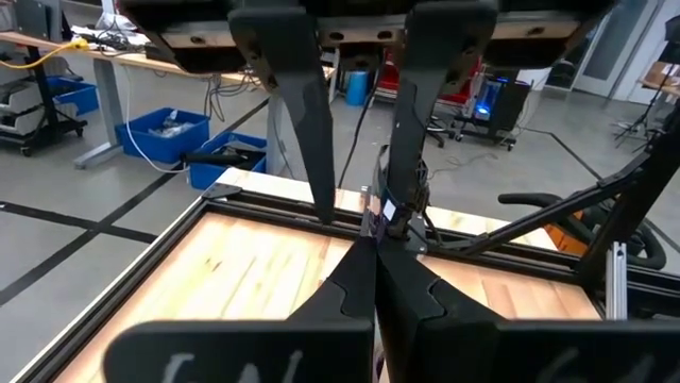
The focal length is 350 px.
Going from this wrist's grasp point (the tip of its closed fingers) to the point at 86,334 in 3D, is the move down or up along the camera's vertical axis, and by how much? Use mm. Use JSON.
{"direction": "down", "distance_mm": 150}

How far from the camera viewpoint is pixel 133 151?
2453mm

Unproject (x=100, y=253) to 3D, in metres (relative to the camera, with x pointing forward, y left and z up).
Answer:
(1.650, 1.174, -0.286)

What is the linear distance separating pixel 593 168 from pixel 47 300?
175.10 inches

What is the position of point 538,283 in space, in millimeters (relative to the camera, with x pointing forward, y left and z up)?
(623, -356, -162)

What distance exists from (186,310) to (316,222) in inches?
10.86

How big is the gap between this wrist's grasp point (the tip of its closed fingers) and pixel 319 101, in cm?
5.8

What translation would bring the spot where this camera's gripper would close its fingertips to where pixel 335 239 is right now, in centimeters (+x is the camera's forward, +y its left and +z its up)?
(54.0, 2.4, -6.6)

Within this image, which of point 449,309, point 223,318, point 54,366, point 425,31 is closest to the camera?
point 449,309

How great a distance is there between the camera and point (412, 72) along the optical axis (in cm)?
12.3

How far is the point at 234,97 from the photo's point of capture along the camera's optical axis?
378.6 cm

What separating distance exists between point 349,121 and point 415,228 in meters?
3.185

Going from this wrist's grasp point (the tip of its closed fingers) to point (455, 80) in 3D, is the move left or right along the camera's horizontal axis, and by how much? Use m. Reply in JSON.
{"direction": "right", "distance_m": 0.038}

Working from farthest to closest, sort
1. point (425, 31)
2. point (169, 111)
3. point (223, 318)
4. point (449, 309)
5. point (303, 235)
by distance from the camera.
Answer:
1. point (169, 111)
2. point (303, 235)
3. point (223, 318)
4. point (425, 31)
5. point (449, 309)

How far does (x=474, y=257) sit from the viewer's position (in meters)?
0.640

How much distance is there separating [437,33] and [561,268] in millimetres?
681

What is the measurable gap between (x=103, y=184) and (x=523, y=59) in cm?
256.0

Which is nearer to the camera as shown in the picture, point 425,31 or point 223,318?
point 425,31

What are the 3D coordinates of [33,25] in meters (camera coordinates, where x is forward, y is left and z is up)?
(1.913, 1.734, 0.950)

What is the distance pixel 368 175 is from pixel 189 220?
2196 mm

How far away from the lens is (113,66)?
2326mm

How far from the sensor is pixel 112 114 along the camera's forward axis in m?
2.430

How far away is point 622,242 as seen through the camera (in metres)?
0.574

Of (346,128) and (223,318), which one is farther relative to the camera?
(346,128)

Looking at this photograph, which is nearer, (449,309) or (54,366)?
(449,309)

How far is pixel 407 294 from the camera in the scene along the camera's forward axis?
0.068 m

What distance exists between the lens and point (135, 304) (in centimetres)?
46.5
